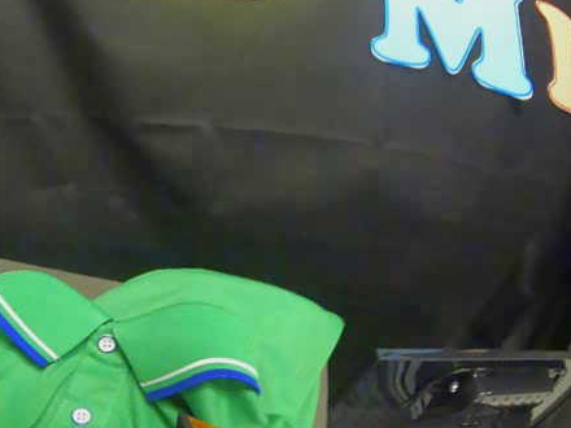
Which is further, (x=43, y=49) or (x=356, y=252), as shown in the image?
(x=356, y=252)

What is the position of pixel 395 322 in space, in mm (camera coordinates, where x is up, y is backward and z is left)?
(-291, -1021, -308)

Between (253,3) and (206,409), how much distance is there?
2.299ft

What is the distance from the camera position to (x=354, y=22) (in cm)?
68.6

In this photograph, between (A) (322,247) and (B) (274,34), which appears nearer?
(B) (274,34)

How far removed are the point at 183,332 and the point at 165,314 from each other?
0.016 meters

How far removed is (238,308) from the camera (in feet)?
0.803

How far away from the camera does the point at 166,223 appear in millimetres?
809

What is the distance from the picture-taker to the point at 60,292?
177 mm

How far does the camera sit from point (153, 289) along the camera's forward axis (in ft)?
0.766

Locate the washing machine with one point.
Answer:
(431,424)

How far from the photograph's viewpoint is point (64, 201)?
2.380 feet

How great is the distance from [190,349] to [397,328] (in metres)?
0.968

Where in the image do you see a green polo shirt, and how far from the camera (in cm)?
(29, 424), 13.4 cm

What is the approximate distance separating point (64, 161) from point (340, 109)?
0.530m

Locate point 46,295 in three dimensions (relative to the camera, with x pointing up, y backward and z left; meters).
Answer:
(-0.045, -0.171, 0.112)

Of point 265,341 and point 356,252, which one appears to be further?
point 356,252

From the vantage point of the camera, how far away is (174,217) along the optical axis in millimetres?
805

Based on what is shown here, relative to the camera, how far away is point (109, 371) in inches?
6.69
